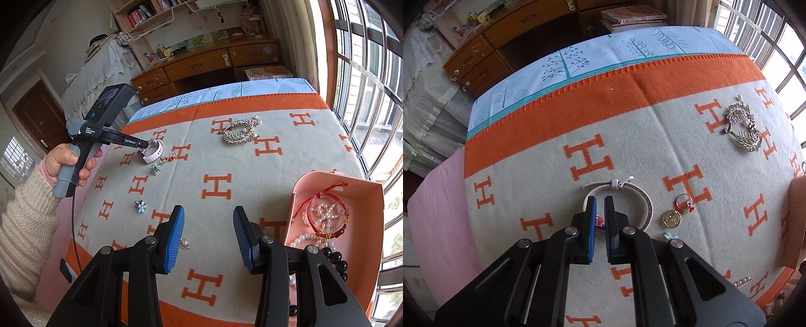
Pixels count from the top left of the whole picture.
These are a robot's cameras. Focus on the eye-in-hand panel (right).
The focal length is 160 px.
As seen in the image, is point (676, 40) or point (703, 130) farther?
point (676, 40)

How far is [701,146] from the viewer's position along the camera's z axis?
6.05 inches

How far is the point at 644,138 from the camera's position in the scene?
16.8 cm

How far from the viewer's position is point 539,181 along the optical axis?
174 millimetres

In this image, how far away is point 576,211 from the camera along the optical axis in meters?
0.159

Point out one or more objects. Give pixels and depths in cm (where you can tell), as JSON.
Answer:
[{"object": "silver hair comb", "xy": [743, 127]}, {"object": "small red charm", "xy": [599, 221]}, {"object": "gold medallion", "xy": [672, 219], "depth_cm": 13.7}, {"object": "pale pink watch band", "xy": [644, 199]}]

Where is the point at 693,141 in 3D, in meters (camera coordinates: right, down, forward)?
(0.108, -0.019, 0.157)

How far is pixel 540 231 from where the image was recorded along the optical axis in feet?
0.519

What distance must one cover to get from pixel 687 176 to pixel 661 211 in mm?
47

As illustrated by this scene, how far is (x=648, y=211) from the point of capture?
0.146 m

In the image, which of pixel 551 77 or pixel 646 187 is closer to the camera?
pixel 646 187

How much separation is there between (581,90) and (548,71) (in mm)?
92

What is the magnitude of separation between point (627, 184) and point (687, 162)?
0.072 meters

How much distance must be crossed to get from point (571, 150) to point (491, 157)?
0.139 metres

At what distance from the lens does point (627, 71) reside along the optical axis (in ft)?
0.653

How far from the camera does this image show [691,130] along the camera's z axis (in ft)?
0.528

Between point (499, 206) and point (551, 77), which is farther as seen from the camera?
point (551, 77)

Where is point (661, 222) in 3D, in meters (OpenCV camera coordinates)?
(0.062, 0.066, 0.141)
